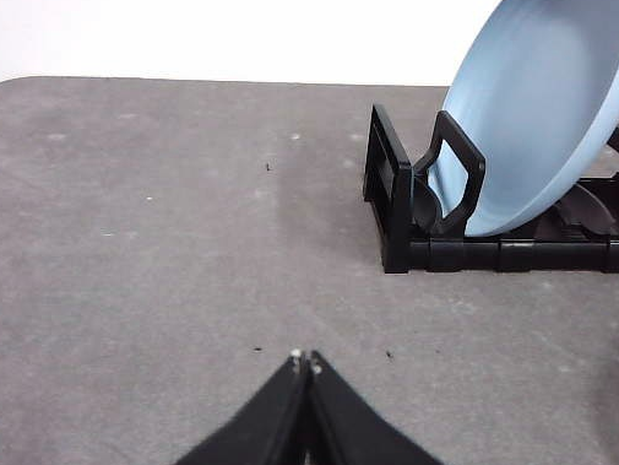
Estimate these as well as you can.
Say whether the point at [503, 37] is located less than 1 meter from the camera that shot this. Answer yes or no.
Yes.
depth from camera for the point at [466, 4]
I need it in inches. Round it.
About 28 inches.
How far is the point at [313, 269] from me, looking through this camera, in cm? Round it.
Looks like 37 centimeters.
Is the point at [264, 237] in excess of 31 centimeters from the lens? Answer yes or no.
Yes.
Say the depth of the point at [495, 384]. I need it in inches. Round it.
11 inches, roughly.
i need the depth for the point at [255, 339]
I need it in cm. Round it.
That's 31 centimeters.
